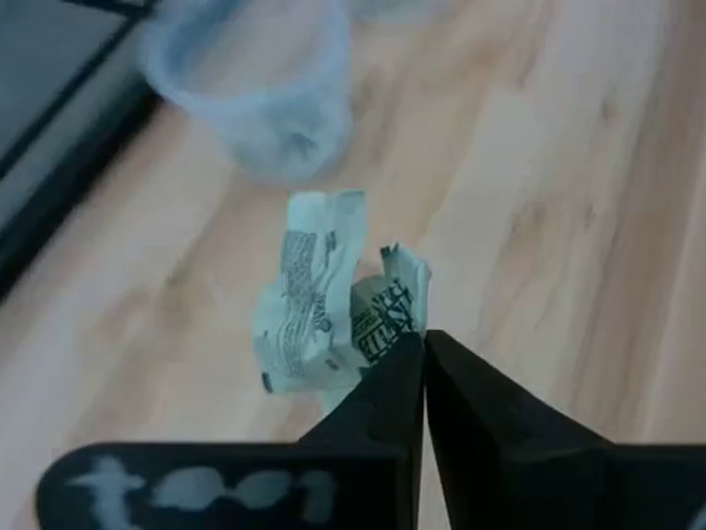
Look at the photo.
Pixel 502,387 and pixel 190,318: which one is nearer to the camera? Tell me briefly.
Answer: Pixel 502,387, it seems.
What's the camera's distance to pixel 558,55? I need it in metres. Tell me briefly.
Answer: Around 0.313 metres.
What's the distance to pixel 78,404 from the camera position? I need it in metres. Tell me briefly.
Answer: Maybe 0.261 metres.
how far apart pixel 558,55 and pixel 249,114
I need it in metres. Answer in a sentence.
Answer: My estimate is 0.217 metres.
